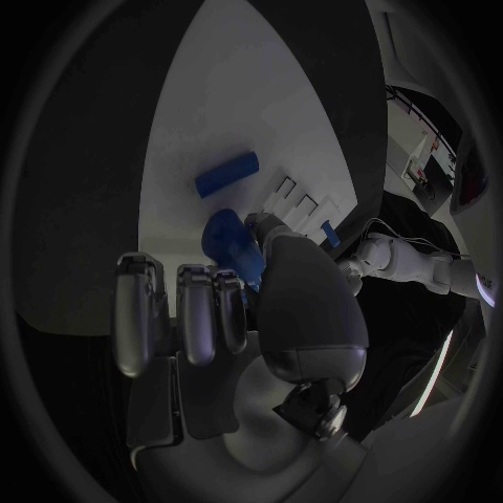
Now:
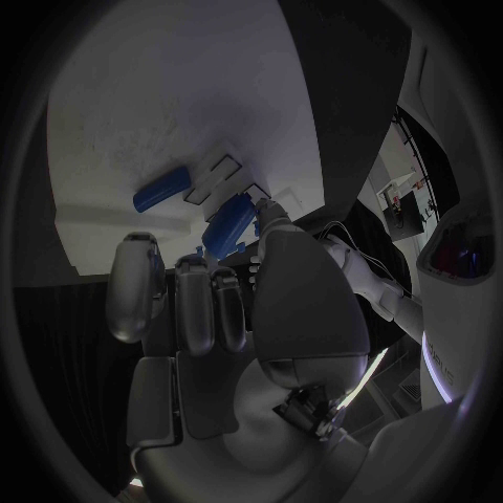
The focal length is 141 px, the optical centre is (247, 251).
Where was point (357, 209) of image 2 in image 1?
[387, 199]
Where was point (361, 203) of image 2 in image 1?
[389, 193]
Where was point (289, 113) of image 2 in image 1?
[318, 135]
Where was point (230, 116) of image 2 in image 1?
[283, 149]
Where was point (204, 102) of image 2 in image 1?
[267, 141]
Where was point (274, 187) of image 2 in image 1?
[318, 196]
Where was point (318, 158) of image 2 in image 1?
[343, 162]
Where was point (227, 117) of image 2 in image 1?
[282, 150]
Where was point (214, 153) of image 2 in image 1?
[275, 179]
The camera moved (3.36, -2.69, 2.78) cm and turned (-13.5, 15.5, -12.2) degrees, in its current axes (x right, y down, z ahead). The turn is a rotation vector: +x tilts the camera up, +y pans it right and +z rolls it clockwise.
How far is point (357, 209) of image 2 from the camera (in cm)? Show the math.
In image 1: (387, 199)
Lens distortion: too large to triangulate
Estimated depth ≈ 101.6 cm
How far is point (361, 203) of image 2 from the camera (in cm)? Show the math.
In image 1: (389, 193)
Lens distortion: too large to triangulate
Estimated depth ≈ 101.8 cm
